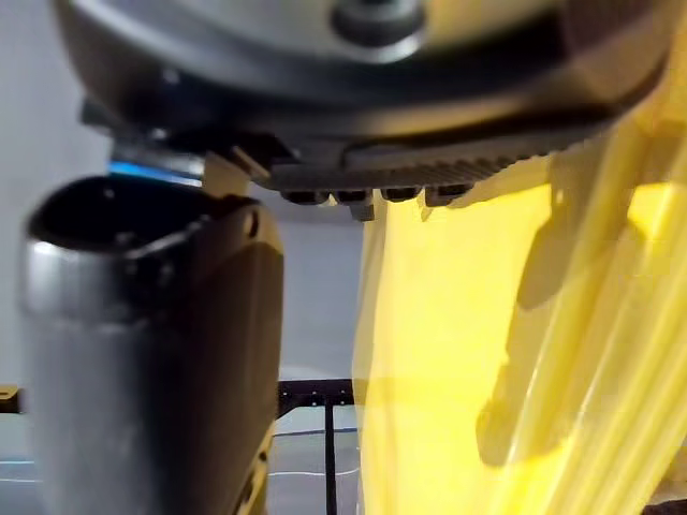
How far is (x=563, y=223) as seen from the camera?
0.314ft

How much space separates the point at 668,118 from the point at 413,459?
220mm

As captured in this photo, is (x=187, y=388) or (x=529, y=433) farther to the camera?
(x=529, y=433)

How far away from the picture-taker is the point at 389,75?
0.048 meters

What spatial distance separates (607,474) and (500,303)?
0.060 m

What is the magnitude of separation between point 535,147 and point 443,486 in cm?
18.3

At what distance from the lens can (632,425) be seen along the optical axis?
0.091m

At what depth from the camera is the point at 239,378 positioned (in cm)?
6.1

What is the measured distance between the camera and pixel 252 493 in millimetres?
73

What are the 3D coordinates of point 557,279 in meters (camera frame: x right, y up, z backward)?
(0.063, -0.004, -0.099)

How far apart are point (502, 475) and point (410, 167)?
0.126 m

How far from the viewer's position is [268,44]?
4.4 cm

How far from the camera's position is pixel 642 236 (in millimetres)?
84

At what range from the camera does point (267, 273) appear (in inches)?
2.69

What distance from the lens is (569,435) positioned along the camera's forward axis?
104mm

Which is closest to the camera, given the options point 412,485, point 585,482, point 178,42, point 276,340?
point 178,42

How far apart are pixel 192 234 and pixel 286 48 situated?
3.0cm

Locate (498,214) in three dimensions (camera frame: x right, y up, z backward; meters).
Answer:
(0.057, 0.020, -0.125)

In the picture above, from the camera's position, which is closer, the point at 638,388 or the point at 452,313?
the point at 638,388

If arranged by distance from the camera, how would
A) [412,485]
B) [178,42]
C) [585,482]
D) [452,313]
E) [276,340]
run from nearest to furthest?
[178,42] < [276,340] < [585,482] < [452,313] < [412,485]

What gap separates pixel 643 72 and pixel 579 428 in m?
0.100

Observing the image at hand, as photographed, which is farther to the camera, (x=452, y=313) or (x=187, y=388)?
(x=452, y=313)

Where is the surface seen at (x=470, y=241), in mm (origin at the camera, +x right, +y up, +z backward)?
(54, 11, -146)
